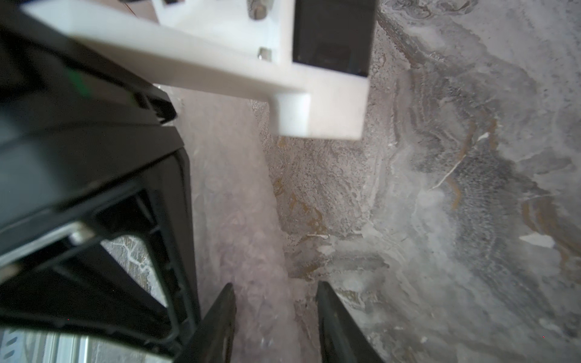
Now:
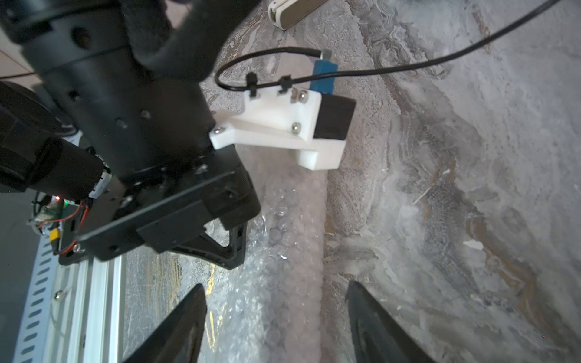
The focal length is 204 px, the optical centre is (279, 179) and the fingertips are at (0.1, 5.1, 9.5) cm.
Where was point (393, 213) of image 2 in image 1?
[407, 202]
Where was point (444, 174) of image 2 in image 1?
[480, 140]
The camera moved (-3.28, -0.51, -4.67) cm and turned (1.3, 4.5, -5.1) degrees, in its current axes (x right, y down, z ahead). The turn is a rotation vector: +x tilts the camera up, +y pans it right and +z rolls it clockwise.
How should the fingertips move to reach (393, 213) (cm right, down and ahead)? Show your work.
In image 1: (407, 202)
Lens distortion: small
Without the rotation = (407, 202) rotated by (-1.3, -4.5, 5.1) degrees = (383, 216)
Shift in x = 383 - 393 = -10 px
Pixels from centre = 383 - 279 = 104 px
Depth = (focal length * move right - pixels from centre * move ahead) / shift = (204 * (-3.28) - 104 * (-4.67)) / (-10) = (-669.12 - (-485.68)) / (-10) = -183.44 / (-10) = 18.3 cm
Right of the camera: about 10.3 cm
Down from the camera: about 2.9 cm
From the fingertips = (right, down, depth) - fingertips = (10.3, 2.9, 18.3) - (0.1, 5.1, 9.5) = (10.2, -2.2, 8.8) cm
Between the fingers? no
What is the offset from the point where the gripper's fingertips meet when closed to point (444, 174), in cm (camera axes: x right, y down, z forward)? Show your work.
In image 1: (480, 140)
Lens distortion: small, but non-square pixels can throw off triangulation
Estimated depth: about 19.0 cm
Right of the camera = (x - centre x) * depth / focal length = (444 - 279) * 19.0 / 204 = 15.4 cm
Down from the camera = (y - centre y) * depth / focal length = (174 - 179) * 19.0 / 204 = -0.5 cm
From the fingertips = (right, down, depth) - fingertips = (15.4, -0.5, 19.0) - (0.1, 5.1, 9.5) = (15.3, -5.6, 9.5) cm
Between the fingers? no
